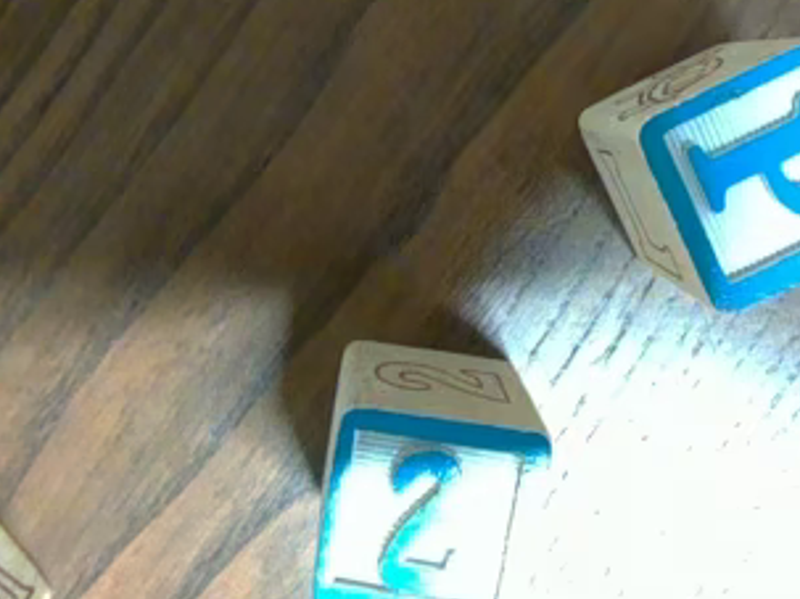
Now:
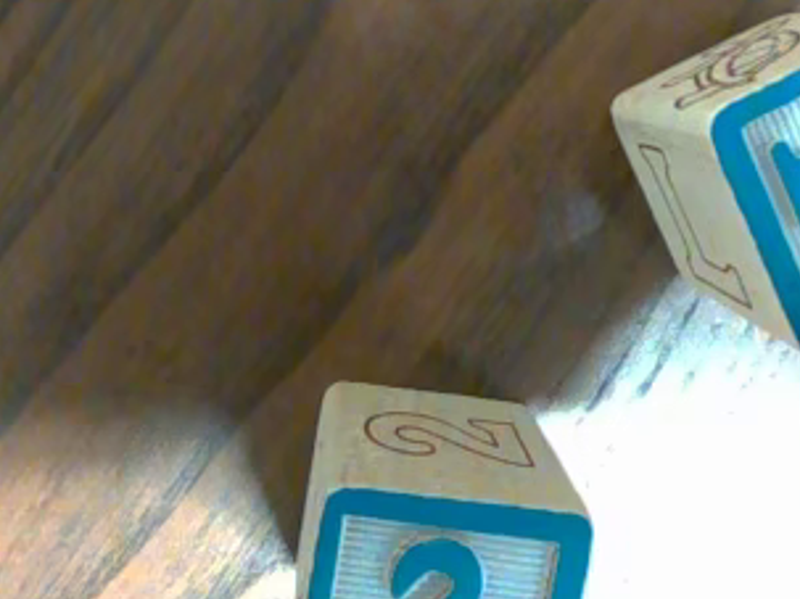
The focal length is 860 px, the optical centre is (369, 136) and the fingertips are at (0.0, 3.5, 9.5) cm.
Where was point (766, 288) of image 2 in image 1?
[688, 263]
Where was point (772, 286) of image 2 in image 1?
[691, 260]
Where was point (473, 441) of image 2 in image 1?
[462, 384]
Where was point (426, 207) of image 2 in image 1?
[428, 197]
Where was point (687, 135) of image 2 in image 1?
[626, 142]
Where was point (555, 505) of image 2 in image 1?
[522, 426]
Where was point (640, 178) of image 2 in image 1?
[601, 175]
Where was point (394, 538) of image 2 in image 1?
[395, 449]
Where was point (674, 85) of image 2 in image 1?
[623, 101]
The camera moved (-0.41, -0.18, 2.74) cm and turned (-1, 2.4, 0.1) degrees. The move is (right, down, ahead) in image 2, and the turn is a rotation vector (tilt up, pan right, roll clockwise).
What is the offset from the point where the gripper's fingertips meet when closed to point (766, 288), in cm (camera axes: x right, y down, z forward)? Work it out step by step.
In image 1: (688, 263)
Lens distortion: small
Without the rotation = (688, 263) rotated by (1, -2.4, -0.1) degrees = (647, 245)
Parallax in x = 647 − 766 = -119 px
Pixels from centre = 647 − 369 = 278 px
Depth = (focal length × move right − pixels from centre × move ahead) / parallax = (860 × (-0.41) − 278 × 2.74) / (-119) = (-352.6 − 761.72) / (-119) = -1114.32 / (-119) = 9.4 cm
Right of the camera = (x − centre x) × depth / focal length = (766 − 369) × 9.4 / 860 = 4.3 cm
Down from the camera = (y − centre y) × depth / focal length = (288 − 136) × 9.4 / 860 = 1.7 cm
Offset = (right, down, depth) − fingertips = (4.3, 1.7, 9.4) − (0.0, 3.5, 9.5) = (4.3, -1.8, -0.1) cm
Would closing now pinch that exact spot? maybe
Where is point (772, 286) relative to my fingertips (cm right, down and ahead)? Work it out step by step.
In image 1: (691, 260)
Lens distortion: small
Without the rotation = (691, 260) rotated by (1, -2.4, -0.1) degrees = (650, 243)
Parallax in x = 650 − 772 = -122 px
Pixels from centre = 650 − 369 = 281 px
Depth = (focal length × move right − pixels from centre × move ahead) / parallax = (860 × (-0.41) − 281 × 2.74) / (-122) = (-352.6 − 769.94) / (-122) = -1122.54 / (-122) = 9.2 cm
Right of the camera = (x − centre x) × depth / focal length = (772 − 369) × 9.2 / 860 = 4.3 cm
Down from the camera = (y − centre y) × depth / focal length = (286 − 136) × 9.2 / 860 = 1.6 cm
Offset = (right, down, depth) − fingertips = (4.3, 1.6, 9.2) − (0.0, 3.5, 9.5) = (4.3, -1.9, -0.3) cm
Would closing now pinch that exact spot? no
